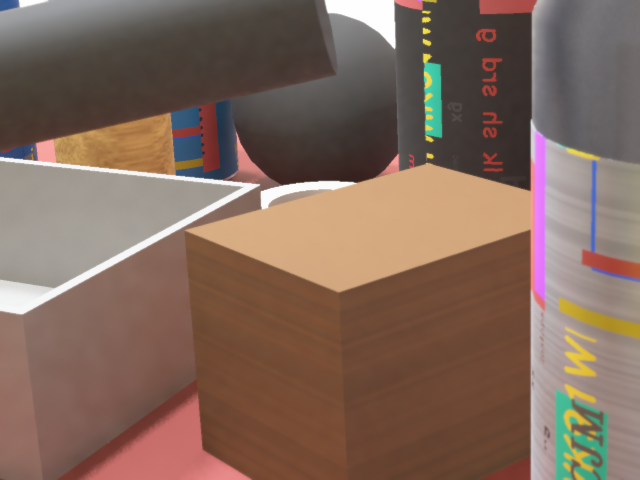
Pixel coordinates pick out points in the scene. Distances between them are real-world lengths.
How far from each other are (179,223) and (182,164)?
0.533ft

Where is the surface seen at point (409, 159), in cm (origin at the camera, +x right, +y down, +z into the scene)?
(2.7, -2.5, 42.8)

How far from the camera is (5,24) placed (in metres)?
0.220

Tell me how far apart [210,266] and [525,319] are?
0.070 metres

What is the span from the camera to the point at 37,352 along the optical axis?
1.012ft

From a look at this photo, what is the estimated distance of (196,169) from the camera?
1.708ft

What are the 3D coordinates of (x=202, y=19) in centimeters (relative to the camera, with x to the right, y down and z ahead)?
(-1.8, -3.4, 21.4)

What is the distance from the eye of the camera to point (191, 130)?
20.30 inches

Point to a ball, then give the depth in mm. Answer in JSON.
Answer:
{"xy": [328, 115], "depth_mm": 483}

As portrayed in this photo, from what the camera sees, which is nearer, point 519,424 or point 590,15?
point 590,15

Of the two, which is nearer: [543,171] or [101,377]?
[543,171]

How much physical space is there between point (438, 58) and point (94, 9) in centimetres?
20.1

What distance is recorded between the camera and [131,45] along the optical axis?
21.5 cm

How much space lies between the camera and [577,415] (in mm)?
207

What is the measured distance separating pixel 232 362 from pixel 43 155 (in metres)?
0.309

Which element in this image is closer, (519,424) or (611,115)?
(611,115)

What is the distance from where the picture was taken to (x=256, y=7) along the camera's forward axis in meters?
0.213

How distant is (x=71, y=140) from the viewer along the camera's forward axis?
17.33 inches
